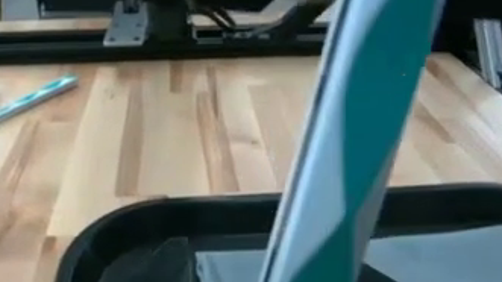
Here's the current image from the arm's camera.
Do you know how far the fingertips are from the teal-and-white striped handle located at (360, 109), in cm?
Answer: 6
